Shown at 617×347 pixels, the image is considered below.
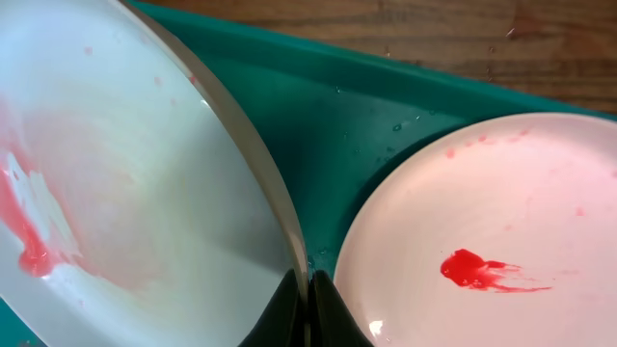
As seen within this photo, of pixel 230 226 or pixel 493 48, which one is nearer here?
pixel 230 226

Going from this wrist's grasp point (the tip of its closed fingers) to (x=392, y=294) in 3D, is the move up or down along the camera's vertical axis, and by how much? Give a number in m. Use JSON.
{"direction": "down", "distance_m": 0.032}

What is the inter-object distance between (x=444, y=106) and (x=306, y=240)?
0.103 meters

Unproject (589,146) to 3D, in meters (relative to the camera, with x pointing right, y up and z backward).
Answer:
(0.128, 0.011, -0.140)

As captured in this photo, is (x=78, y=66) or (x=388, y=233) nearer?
(x=78, y=66)

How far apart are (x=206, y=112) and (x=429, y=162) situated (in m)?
0.104

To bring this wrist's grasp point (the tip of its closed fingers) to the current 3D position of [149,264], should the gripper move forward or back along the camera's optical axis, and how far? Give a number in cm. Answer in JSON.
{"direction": "forward", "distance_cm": 3.1}

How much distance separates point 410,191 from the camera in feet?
0.504

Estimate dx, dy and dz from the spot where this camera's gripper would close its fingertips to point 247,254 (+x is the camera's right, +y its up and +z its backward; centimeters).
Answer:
(-1.9, 0.7, -1.0)

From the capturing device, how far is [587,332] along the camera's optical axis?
0.538ft

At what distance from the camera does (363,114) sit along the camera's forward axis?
0.165 metres

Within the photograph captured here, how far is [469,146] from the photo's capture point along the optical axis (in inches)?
5.73

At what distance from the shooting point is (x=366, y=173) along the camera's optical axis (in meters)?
0.169

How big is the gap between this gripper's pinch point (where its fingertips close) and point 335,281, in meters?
0.066

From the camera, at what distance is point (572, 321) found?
164 millimetres

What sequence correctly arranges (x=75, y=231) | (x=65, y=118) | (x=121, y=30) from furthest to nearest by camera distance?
(x=75, y=231), (x=65, y=118), (x=121, y=30)

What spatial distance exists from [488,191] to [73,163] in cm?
18.8

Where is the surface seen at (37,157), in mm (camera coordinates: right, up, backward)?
(-113, 6, -130)

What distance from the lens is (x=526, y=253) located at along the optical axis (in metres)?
0.161

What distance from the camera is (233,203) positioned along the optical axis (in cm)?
9.9

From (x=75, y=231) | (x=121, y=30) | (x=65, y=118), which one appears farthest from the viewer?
(x=75, y=231)

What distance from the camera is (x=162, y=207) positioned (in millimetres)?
111

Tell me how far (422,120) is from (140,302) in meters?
0.160

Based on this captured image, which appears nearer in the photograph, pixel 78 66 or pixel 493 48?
pixel 78 66

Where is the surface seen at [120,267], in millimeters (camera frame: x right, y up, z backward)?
(-79, -41, -133)

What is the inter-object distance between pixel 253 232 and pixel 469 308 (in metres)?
0.138

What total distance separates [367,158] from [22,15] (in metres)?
0.150
